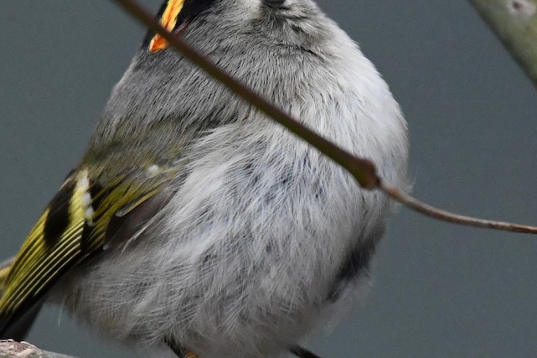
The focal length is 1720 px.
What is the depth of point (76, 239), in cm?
28.4
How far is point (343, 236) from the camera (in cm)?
26.4
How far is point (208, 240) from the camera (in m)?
0.26
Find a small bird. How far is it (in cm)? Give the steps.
Pixel: (214, 194)
Endpoints: (105, 334), (343, 33)
Span in the image = sqrt((343 - 105)^2 + (334 - 33)^2) = 384 px
Actual span ≈ 6.1 cm
Distance = focal length * actual span / span in the image = 1720 * 6.1 / 384 = 27.3 cm
